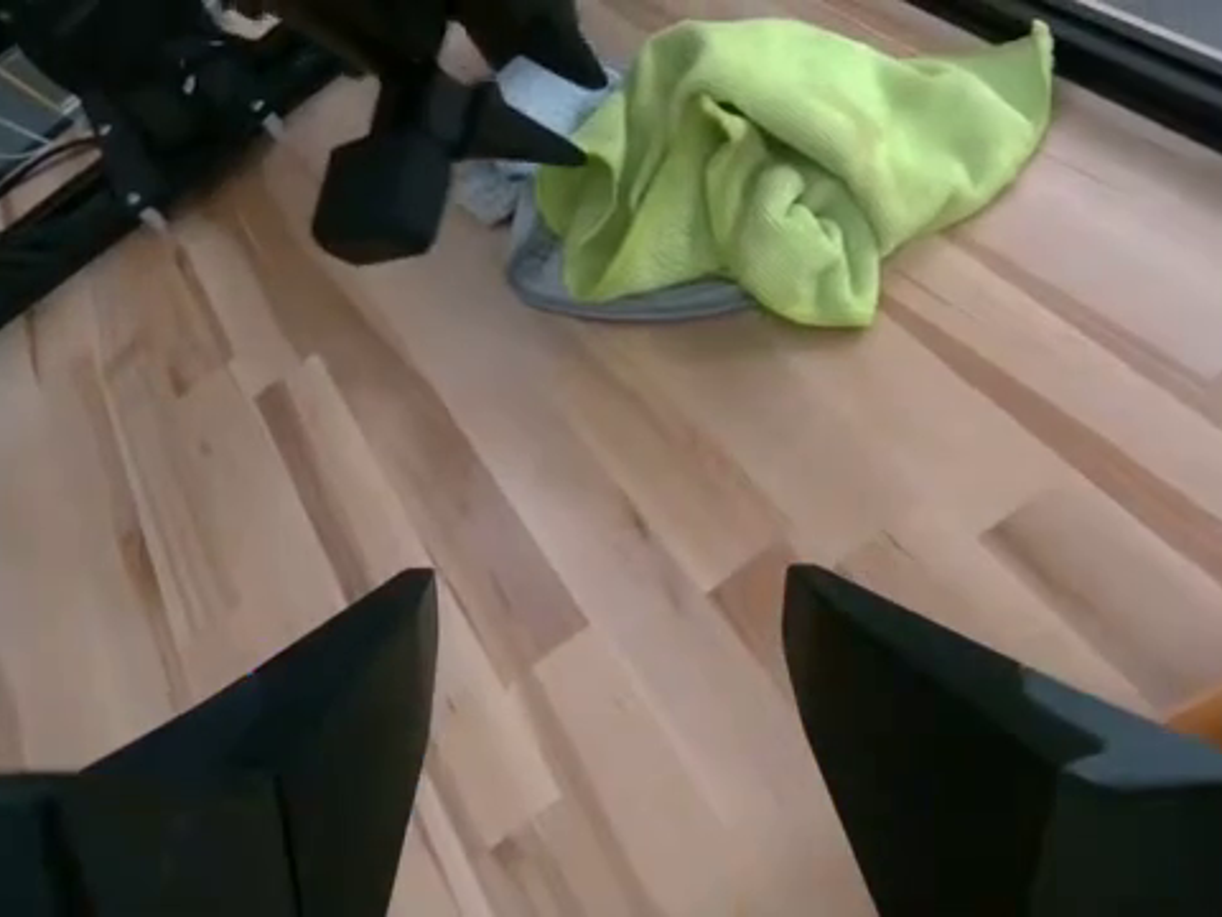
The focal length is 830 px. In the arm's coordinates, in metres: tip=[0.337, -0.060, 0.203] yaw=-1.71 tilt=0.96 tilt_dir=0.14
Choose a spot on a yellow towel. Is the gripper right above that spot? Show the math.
Yellow towel: pixel (790, 151)
Where the gripper would land: (802, 822)
Gap right in the picture ≈ 0.041 m
Gap up in the picture ≈ 0.261 m
Picture right, in the arm's axes = (cos(yaw), sin(yaw)) = (cos(-1.71), sin(-1.71)) = (-0.139, -0.990)
Picture up, in the arm's axes = (-sin(yaw), cos(yaw)) = (0.990, -0.139)
Move = gap right × picture right + gap up × picture up = 0.041 × (-0.139, -0.990) + 0.261 × (0.990, -0.139) = (0.253, -0.077) m
New position = tip + move = (0.337, -0.060) + (0.253, -0.077) = (0.590, -0.137) m
Length of the move = √(0.253² + (-0.077)²) = 0.264 m
Lined up (within 0.02 m)? 0.264 ≥ 0.02, so no
